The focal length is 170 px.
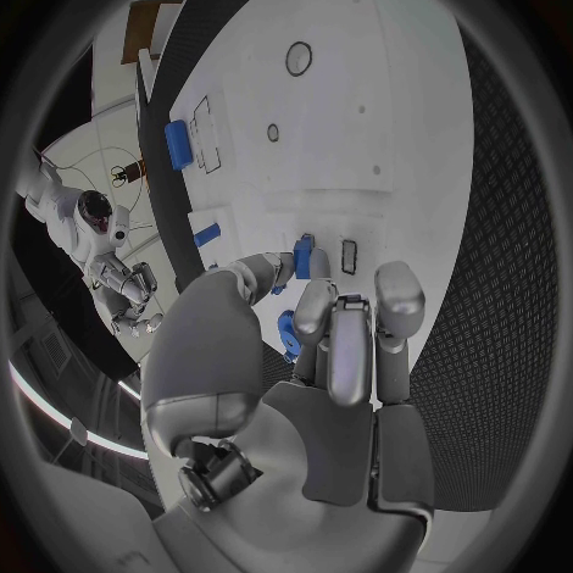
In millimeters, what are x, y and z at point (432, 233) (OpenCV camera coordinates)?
(89, -26, 77)

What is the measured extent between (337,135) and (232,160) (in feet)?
0.383

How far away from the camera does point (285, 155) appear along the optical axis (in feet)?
0.371

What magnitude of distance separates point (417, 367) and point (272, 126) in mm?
215

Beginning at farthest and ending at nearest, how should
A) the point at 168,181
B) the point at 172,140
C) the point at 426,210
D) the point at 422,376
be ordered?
1. the point at 168,181
2. the point at 172,140
3. the point at 422,376
4. the point at 426,210

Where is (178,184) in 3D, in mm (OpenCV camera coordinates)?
(-236, -180, 295)

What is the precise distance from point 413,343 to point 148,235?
1749 mm

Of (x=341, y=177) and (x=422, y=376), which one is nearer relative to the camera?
(x=341, y=177)

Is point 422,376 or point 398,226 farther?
point 422,376

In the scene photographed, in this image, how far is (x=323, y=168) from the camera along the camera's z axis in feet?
0.330

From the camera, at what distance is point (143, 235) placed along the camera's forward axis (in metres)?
1.125

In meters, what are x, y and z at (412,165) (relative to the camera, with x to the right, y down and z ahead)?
(0.072, -0.056, 0.069)

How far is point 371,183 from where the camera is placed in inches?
3.37

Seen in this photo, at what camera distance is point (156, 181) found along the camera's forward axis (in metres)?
0.451

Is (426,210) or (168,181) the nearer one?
(426,210)

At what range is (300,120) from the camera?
0.093 metres

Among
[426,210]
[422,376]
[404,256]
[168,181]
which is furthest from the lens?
[168,181]

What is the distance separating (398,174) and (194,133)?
0.751ft

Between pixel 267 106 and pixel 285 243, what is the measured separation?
0.097 m

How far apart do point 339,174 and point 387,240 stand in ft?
0.155

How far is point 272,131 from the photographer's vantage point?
110 millimetres

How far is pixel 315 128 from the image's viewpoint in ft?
0.297

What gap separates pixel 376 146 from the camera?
7.4 cm
